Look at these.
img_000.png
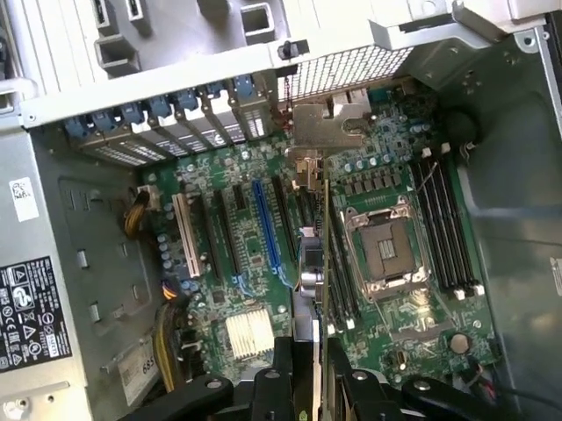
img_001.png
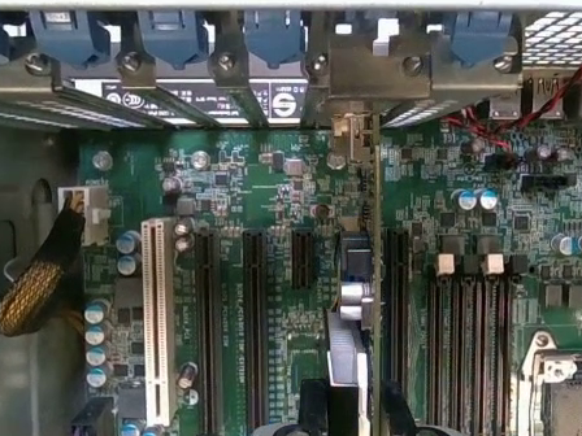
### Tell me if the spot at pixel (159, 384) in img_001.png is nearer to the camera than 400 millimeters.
Yes.

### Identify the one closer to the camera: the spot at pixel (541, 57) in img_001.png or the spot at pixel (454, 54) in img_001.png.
The spot at pixel (454, 54) in img_001.png, it seems.

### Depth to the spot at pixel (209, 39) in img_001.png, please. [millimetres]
Maybe 107 millimeters.

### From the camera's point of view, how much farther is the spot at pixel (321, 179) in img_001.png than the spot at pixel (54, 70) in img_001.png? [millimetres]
Looks like 111 millimeters.

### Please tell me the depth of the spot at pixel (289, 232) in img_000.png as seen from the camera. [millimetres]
Its depth is about 350 millimeters.

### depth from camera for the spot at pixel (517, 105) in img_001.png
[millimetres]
Somewhere near 203 millimeters.

